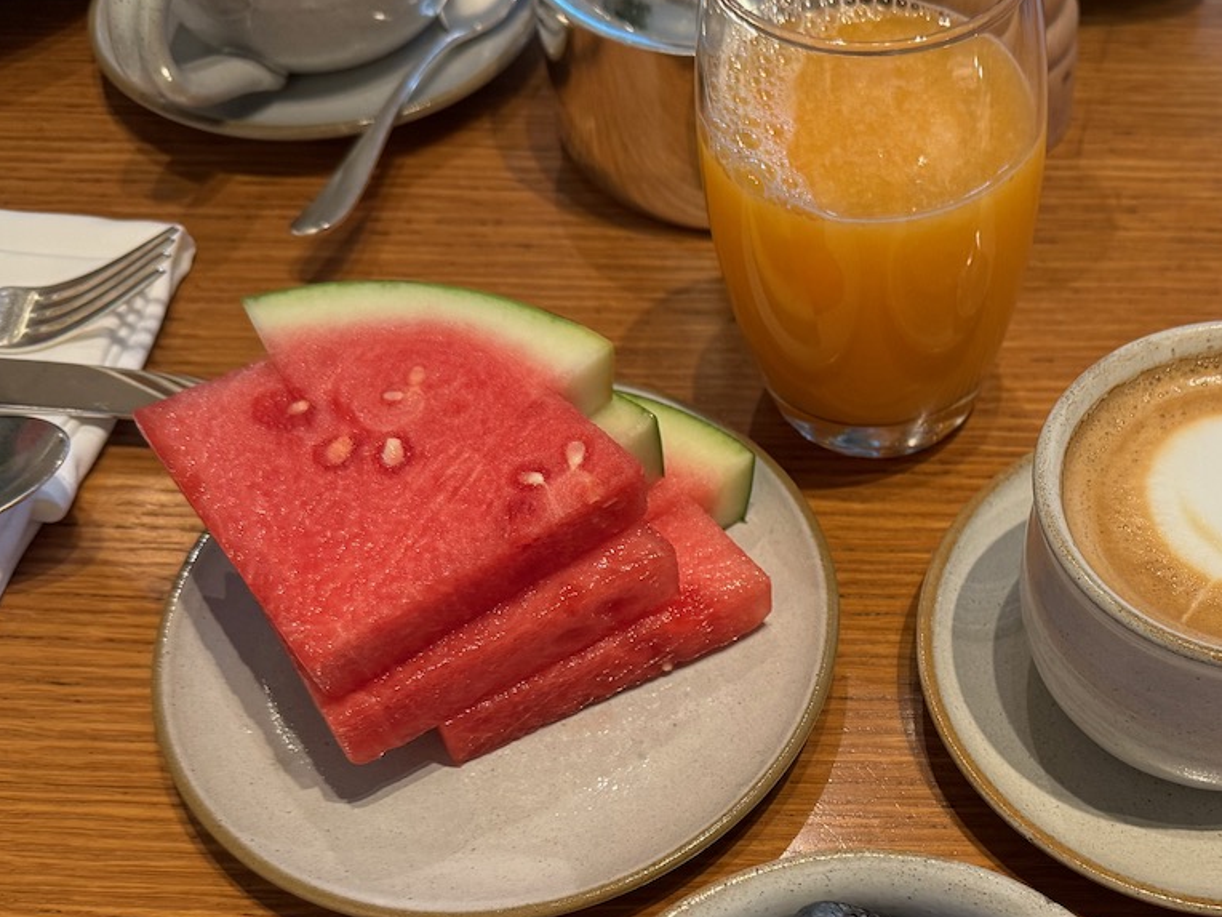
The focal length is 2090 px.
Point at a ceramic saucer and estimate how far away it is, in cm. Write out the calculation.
Pixel: (509, 794)
Edges: (178, 789), (816, 717)
Size in the image = √((816 - 178)² + (789 - 717)²) = 642 px
True size ≈ 12.9 cm
Distance = focal length · true size / size in the image = 2090 · 12.9 / 642 = 42.0 cm
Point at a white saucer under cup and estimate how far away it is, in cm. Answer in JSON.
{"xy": [1155, 812], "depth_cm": 41.8}
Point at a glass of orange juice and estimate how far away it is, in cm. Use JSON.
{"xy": [874, 135], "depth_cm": 44.0}
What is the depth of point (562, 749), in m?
0.429
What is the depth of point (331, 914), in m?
0.418
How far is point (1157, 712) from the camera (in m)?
0.392
